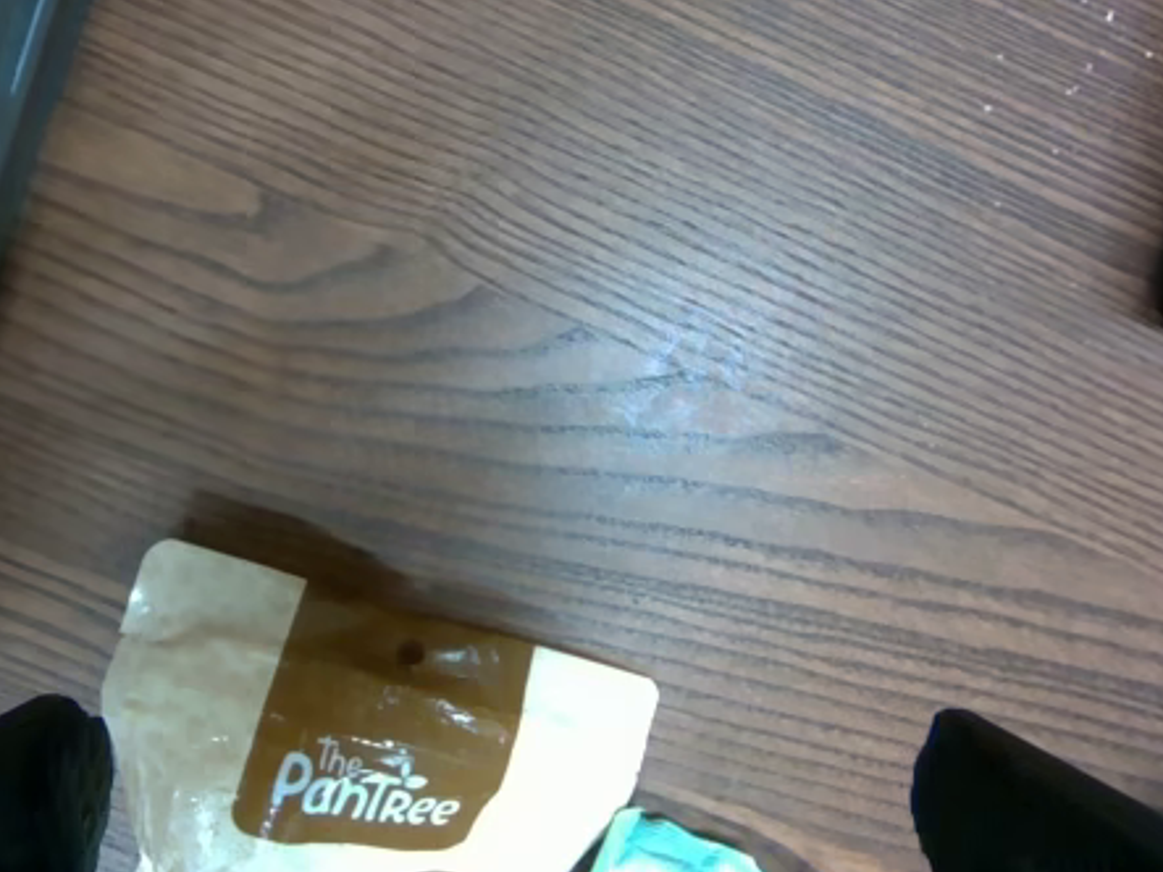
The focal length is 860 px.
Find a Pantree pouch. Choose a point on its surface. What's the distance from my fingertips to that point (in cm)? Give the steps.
Where the fingertips would meet: at (494, 747), depth: about 9.5 cm
Pantree pouch: at (379, 757), depth: about 22.8 cm
Ahead = object depth - fingertip depth = 22.8 - 9.5 = 13.3 cm
Right of the fingertips: about -3.2 cm
Down from the fingertips: about 5.0 cm
Distance = sqrt(ahead^2 + right^2 + down^2) = sqrt(13.3^2 + (-3.2)^2 + 5.0^2) = 14.6 cm
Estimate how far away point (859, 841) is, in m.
0.274
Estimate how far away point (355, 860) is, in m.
0.231
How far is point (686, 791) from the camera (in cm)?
26.9
